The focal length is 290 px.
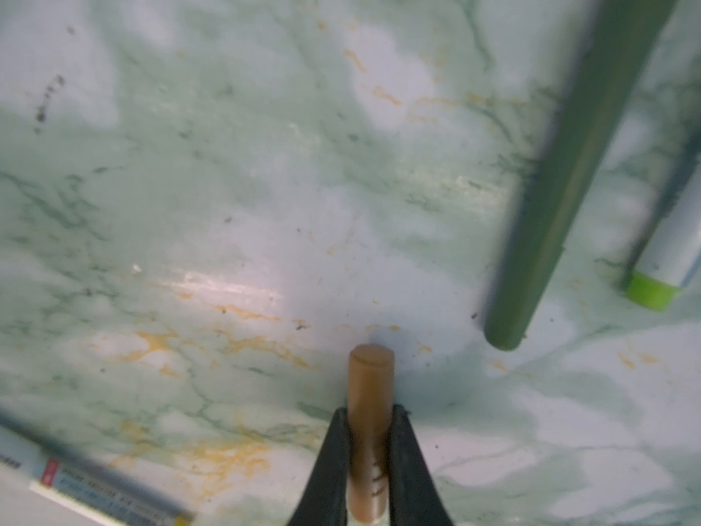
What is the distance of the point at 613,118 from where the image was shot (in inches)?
2.27

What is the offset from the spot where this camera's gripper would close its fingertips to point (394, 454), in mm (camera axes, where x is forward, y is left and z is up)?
(-22, -7, 4)

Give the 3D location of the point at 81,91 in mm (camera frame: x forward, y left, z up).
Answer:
(70, 62, 37)

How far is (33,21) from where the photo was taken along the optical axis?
65mm

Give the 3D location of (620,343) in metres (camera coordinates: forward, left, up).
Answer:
(0.088, -0.084, -0.023)

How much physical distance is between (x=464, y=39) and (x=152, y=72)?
7.0cm

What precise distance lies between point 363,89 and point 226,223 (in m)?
0.05

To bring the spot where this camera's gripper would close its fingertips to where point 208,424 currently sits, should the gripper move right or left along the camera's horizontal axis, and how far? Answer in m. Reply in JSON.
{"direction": "left", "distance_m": 0.052}

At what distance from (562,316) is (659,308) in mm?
22

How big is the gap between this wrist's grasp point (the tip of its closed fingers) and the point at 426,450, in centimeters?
3.0

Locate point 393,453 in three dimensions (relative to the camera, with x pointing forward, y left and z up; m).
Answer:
(0.073, -0.011, -0.044)

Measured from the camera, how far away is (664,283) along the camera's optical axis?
0.232 feet

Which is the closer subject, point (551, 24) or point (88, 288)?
point (551, 24)

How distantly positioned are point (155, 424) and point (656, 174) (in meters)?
0.16

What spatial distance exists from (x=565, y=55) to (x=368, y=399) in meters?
0.09

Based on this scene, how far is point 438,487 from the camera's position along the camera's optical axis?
0.11 meters

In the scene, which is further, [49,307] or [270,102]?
[49,307]

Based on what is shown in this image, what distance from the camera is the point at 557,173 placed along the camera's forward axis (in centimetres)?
6.5

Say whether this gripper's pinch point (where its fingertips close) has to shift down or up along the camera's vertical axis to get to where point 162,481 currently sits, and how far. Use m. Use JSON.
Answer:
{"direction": "down", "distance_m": 0.027}

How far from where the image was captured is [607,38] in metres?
0.06

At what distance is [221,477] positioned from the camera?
11.2 centimetres

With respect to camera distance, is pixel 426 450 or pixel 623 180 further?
pixel 426 450

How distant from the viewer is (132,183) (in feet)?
0.25

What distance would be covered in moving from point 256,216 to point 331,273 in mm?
24

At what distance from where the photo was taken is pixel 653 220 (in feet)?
0.24
